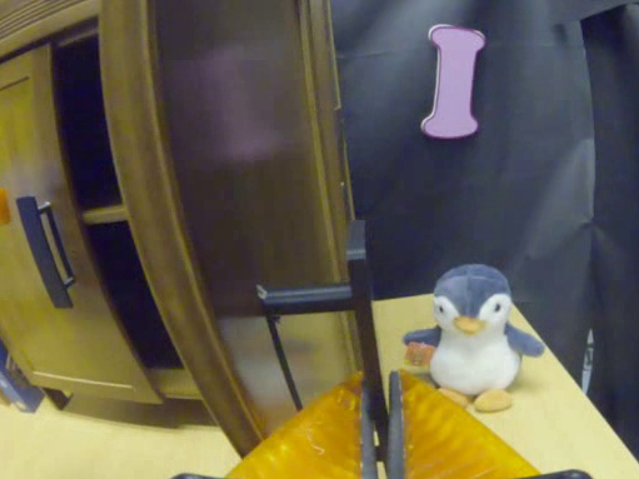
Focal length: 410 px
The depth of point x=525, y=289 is thirty-three inches.
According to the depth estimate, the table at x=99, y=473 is fifteen inches from the camera.
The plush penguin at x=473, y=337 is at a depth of seventeen inches.
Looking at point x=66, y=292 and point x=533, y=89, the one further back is point x=533, y=89.
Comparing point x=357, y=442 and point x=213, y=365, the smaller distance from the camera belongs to point x=357, y=442.
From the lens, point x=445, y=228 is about thirty-two inches away.
